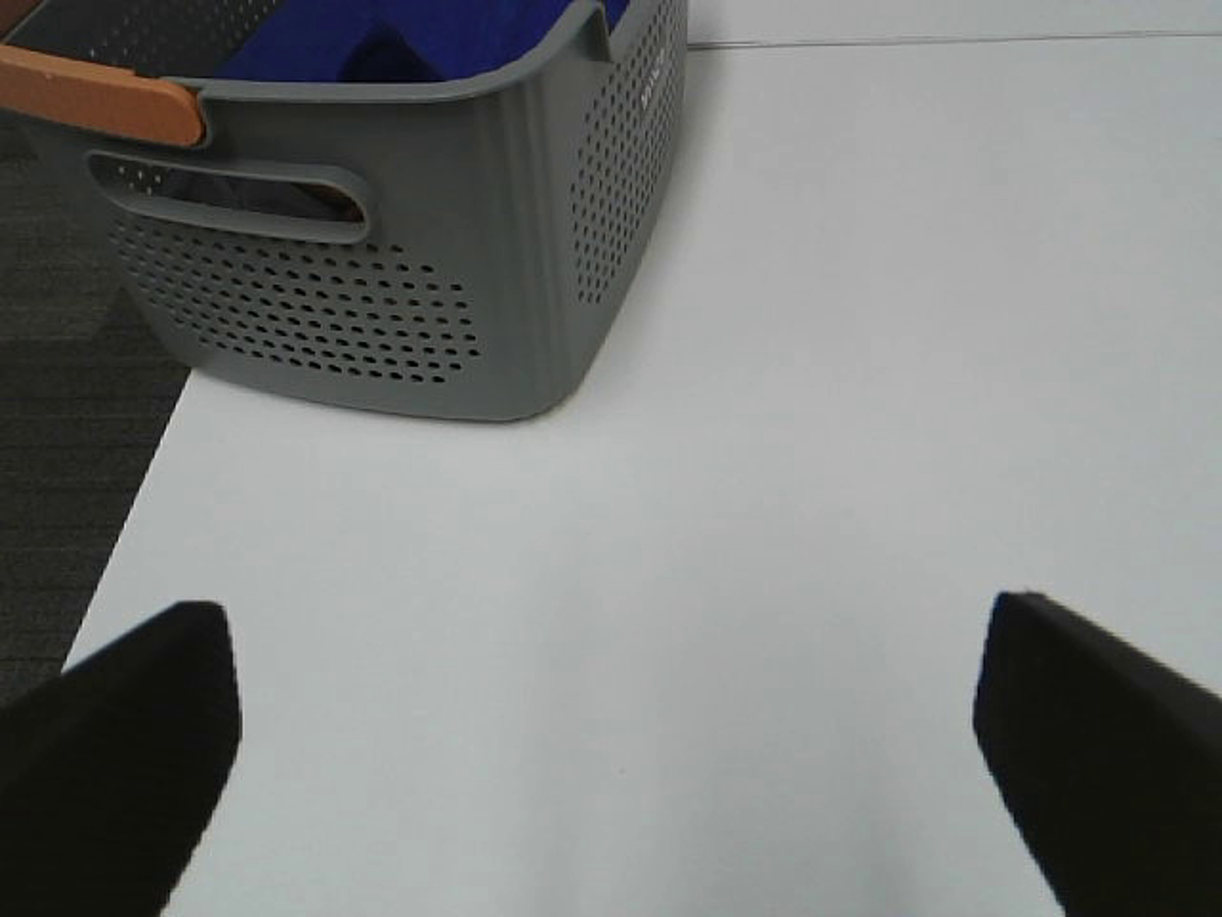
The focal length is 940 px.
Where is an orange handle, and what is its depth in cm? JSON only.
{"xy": [96, 98], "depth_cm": 33.5}
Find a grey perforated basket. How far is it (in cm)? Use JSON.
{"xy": [403, 287], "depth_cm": 39.5}
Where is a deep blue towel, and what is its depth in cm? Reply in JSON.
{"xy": [430, 35], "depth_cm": 52.4}
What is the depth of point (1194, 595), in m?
0.392
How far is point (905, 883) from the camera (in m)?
0.328
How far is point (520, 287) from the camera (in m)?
0.397
